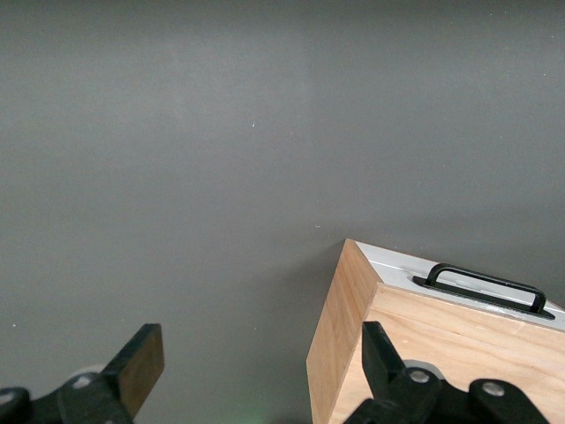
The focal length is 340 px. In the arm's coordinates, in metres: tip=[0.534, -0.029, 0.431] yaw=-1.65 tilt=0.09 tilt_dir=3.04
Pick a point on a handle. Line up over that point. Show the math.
Handle: pixel (430, 283)
Spot straight below the gripper: (279, 208)
Offset right in the image ≈ 0.201 m
Offset up in the image ≈ -0.080 m
Image right, in the arm's axes = (cos(yaw), sin(yaw)) = (cos(-1.65), sin(-1.65)) = (-0.079, -0.997)
Image up, in the arm's axes = (-sin(yaw), cos(yaw)) = (0.997, -0.079)
Move = offset right × image right + offset up × image up = 0.201 × (-0.079, -0.997) + (-0.080) × (0.997, -0.079) = (-0.096, -0.194) m
New position = tip + move = (0.534, -0.029) + (-0.096, -0.194) = (0.438, -0.223) m
Length of the move = √((-0.096)² + (-0.194)²) = 0.216 m
Lined up to begin with (within 0.02 m)? 0.216 ≥ 0.02, so no
